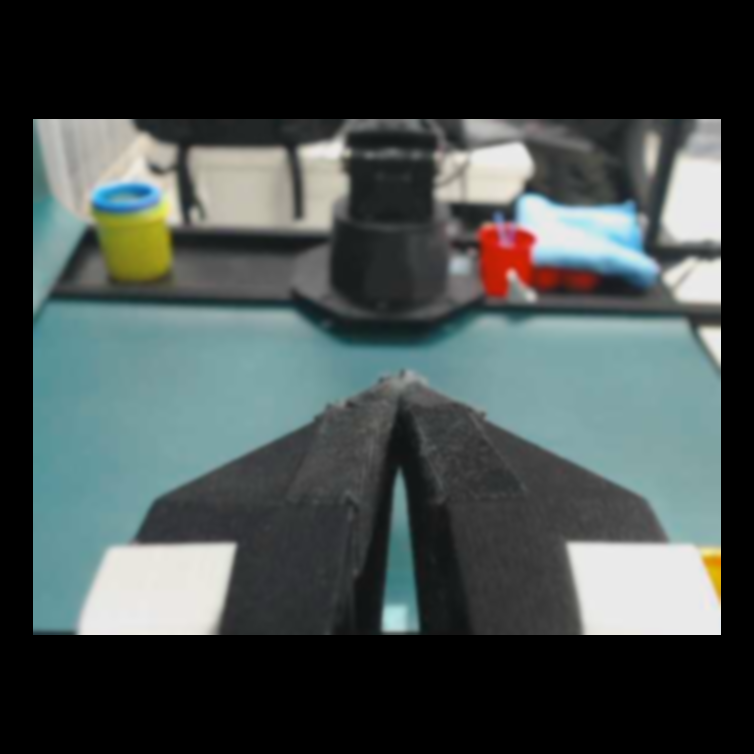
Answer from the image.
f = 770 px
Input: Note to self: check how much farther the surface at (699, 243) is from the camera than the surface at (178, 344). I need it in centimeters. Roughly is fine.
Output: 23 cm
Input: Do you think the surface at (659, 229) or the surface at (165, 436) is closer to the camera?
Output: The surface at (165, 436)
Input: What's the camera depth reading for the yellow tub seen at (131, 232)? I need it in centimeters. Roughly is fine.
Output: 88 cm
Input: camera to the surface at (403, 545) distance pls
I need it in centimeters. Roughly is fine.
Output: 54 cm
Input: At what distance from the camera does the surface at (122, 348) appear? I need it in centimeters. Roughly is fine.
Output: 77 cm
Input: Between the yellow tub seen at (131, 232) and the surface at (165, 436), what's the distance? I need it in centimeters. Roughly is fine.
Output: 34 cm
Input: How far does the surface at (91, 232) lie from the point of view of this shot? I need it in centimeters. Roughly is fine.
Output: 104 cm
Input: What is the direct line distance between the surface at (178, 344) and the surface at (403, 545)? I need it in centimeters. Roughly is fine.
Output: 36 cm
